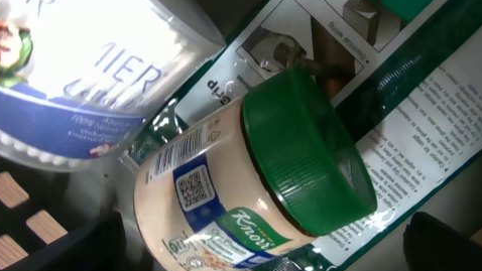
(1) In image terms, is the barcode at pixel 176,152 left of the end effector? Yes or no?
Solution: yes
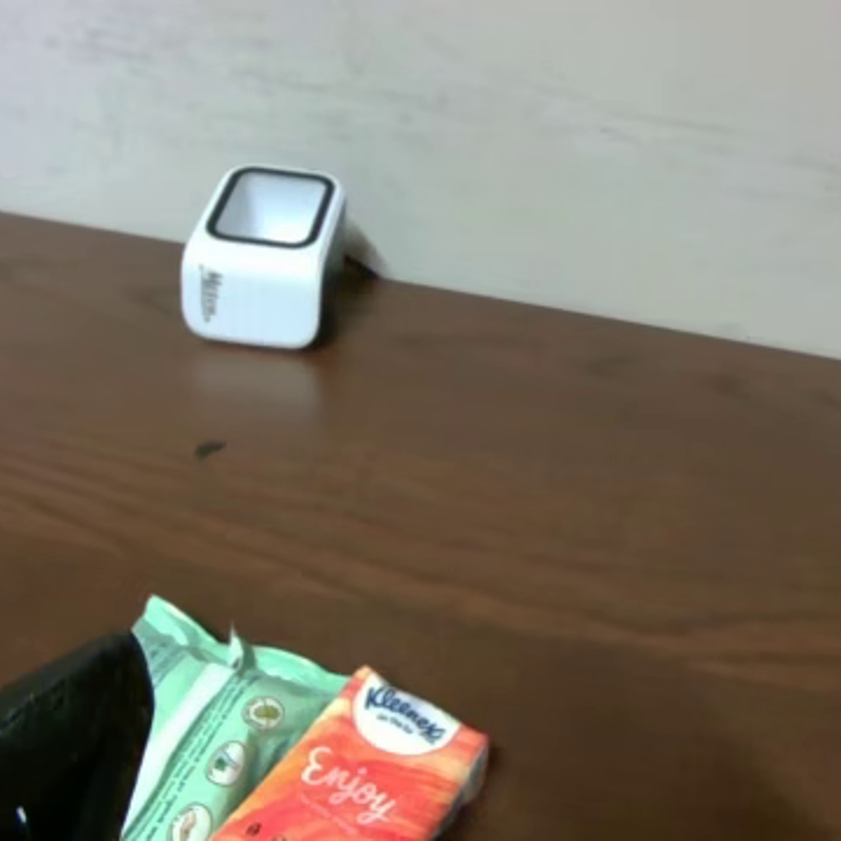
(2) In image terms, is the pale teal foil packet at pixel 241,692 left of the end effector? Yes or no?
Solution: yes
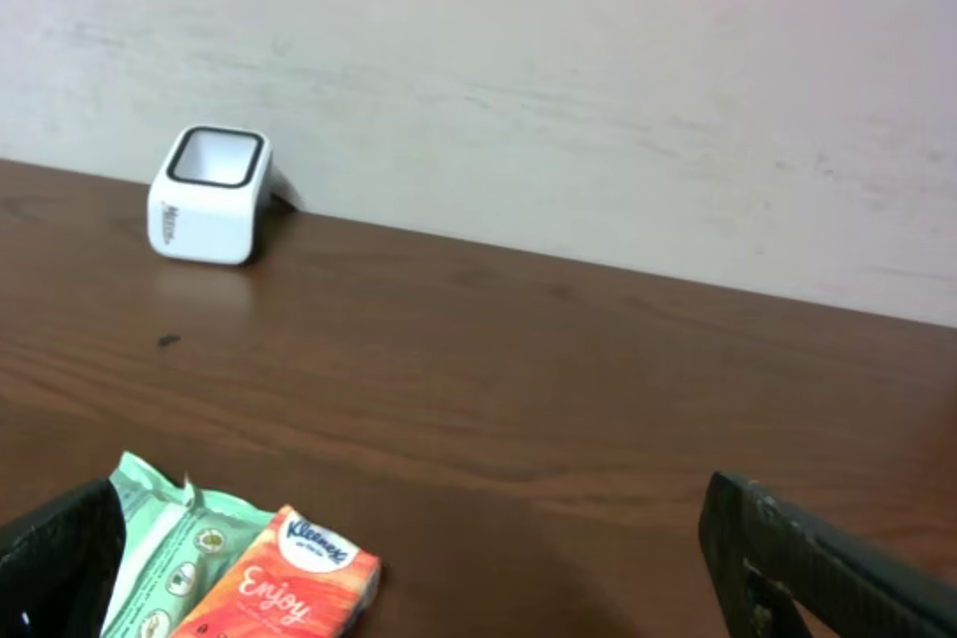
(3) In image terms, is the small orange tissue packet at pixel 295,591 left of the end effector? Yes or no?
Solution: yes
